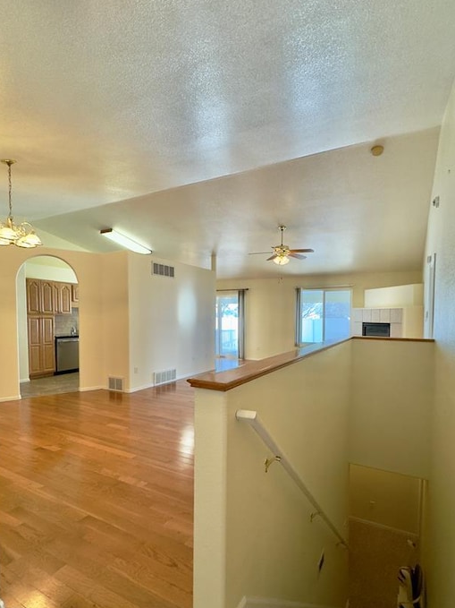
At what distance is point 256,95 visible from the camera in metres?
2.41

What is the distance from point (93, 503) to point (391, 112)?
3.92 m

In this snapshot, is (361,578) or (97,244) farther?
(97,244)

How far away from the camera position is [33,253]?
559cm

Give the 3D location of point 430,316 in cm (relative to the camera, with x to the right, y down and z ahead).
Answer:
(256, 17, 383)

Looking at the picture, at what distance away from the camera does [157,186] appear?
14.5 feet

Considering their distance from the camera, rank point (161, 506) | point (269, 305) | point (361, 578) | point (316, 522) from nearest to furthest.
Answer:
point (161, 506) → point (316, 522) → point (361, 578) → point (269, 305)

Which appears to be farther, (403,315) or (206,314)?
(206,314)

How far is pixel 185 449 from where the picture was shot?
3327mm

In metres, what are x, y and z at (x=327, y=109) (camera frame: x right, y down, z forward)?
(0.80, -1.52, 2.60)

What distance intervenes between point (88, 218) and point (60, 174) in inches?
123

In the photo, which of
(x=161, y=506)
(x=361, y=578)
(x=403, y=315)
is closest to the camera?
(x=161, y=506)

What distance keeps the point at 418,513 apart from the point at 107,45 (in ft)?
21.7

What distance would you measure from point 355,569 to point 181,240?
23.4ft

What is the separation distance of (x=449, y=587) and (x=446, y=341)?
1.68 meters

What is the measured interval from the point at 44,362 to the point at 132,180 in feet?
17.7

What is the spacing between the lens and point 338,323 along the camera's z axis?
9.80 metres

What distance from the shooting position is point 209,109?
2.60 m

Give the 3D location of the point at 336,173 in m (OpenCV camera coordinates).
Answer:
(1.49, -1.74, 4.36)

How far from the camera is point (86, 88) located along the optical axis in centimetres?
237

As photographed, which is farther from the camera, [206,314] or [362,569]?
[206,314]

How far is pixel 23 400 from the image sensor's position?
5.25 metres

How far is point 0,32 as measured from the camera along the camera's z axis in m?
1.94
